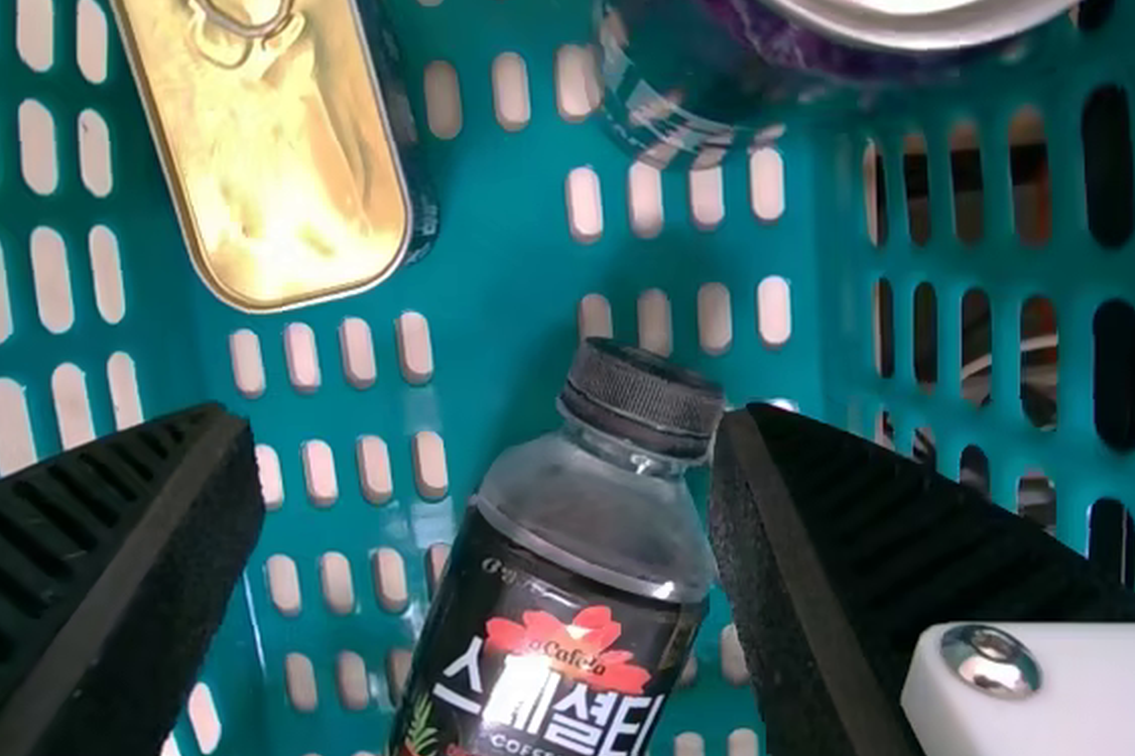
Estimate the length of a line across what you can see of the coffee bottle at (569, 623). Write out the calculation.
Real size: about 6.0 cm
Edges: (445, 577), (681, 665)
Size in pixels = sqrt((681 - 445)^2 + (665 - 577)^2) = 252 px
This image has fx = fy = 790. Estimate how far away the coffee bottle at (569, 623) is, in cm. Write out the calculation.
Depth = focal length * real size / size in pixels = 790 * 6.0 / 252 = 18.8 cm
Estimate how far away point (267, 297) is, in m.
0.190
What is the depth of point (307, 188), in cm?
18.6
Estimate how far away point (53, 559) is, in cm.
8.4
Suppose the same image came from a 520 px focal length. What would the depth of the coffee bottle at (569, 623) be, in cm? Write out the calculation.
Depth = focal length * real size / size in pixels = 520 * 6.0 / 252 = 12.4 cm
